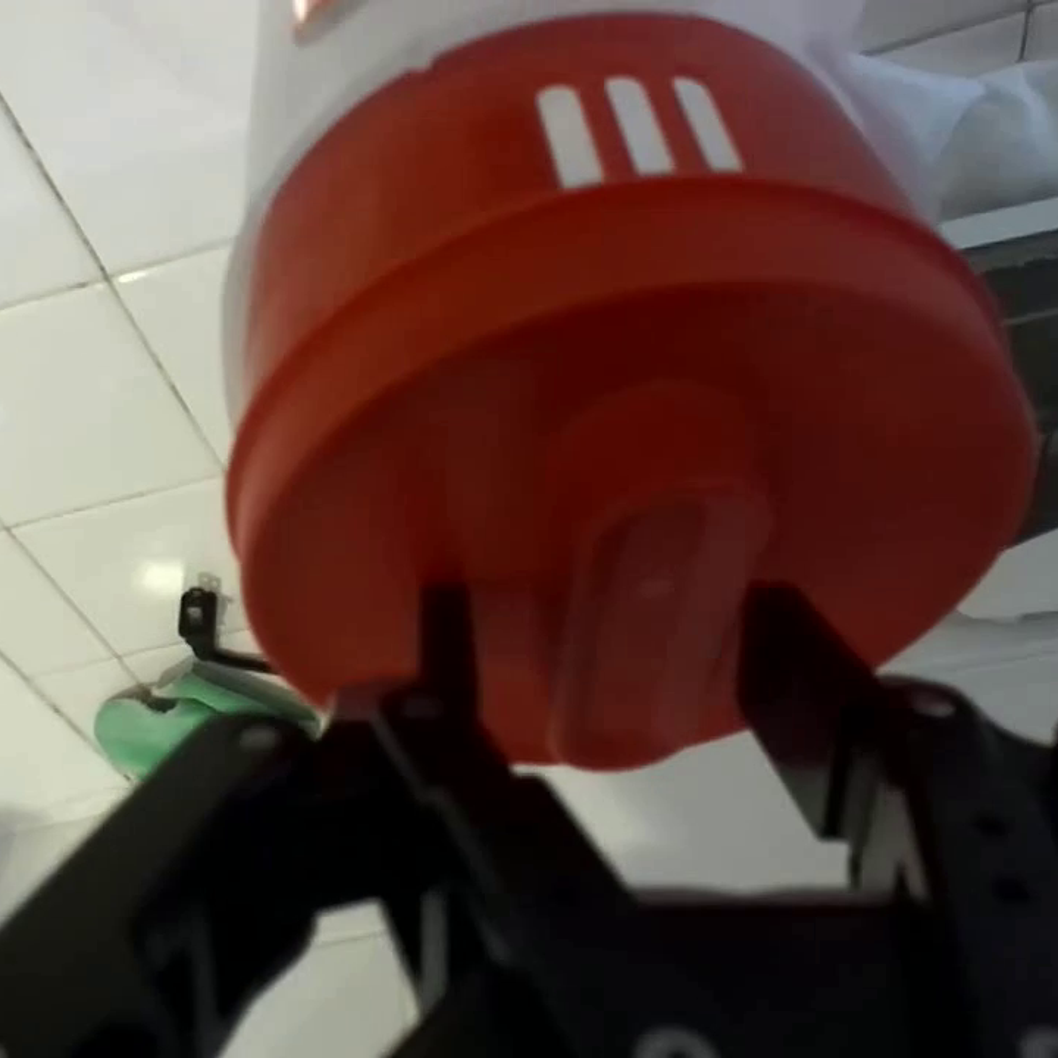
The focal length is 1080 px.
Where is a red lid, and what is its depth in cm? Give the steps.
Location: (634, 384)
Opposite edges: (239, 557), (931, 232)
Size in pixels = sqrt((931 - 239)^2 + (557 - 232)^2) = 765 px
Actual size: about 9.9 cm
Depth = focal length * actual size / size in pixels = 1080 * 9.9 / 765 = 14.0 cm
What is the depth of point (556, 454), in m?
0.14
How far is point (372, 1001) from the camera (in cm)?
57.8
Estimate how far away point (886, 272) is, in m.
0.13
